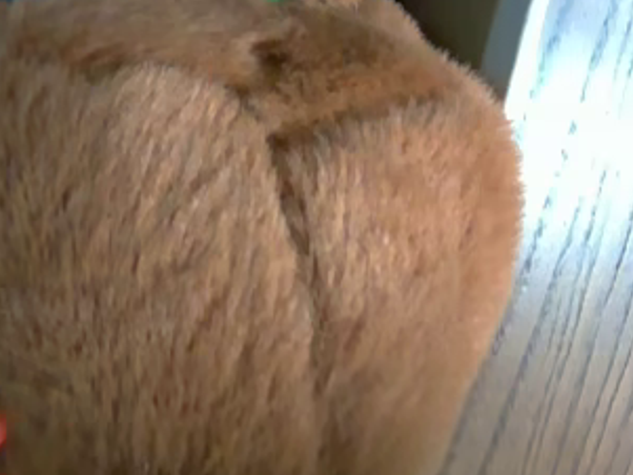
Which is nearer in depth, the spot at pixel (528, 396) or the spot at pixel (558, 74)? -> The spot at pixel (558, 74).
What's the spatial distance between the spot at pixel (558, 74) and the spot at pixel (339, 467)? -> 16.8 centimeters.
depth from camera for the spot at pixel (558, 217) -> 22.5 centimeters.
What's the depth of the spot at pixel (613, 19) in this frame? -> 20.7 centimeters.
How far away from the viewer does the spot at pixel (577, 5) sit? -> 20.4 centimeters.
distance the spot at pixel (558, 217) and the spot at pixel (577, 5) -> 6.4 centimeters.
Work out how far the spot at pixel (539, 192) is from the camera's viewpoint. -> 22.2 centimeters.
